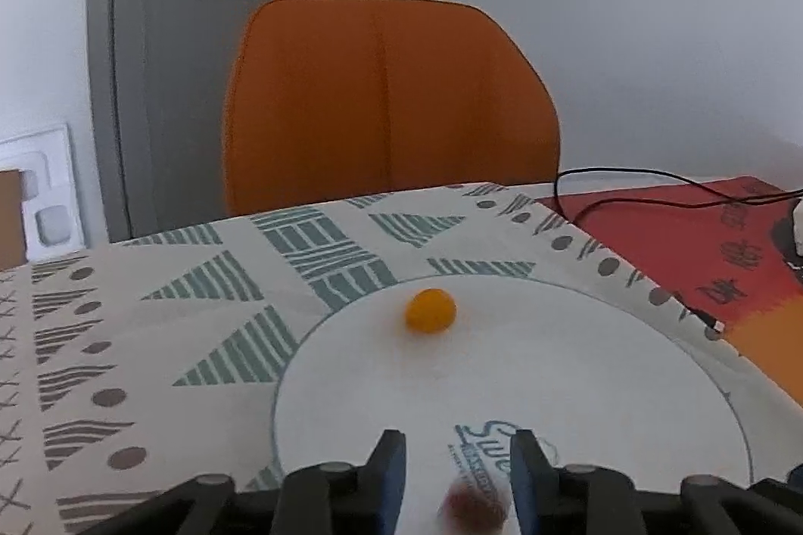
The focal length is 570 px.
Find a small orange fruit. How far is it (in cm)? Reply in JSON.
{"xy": [430, 310], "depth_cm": 29.2}
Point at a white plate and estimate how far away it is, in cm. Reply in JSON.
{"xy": [619, 381], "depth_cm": 28.7}
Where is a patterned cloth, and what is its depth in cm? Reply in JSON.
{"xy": [51, 350], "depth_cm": 26.2}
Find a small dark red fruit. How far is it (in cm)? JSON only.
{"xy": [475, 507], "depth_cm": 22.7}
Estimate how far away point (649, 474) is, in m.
0.246
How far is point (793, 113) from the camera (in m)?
0.696
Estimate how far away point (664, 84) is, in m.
0.875
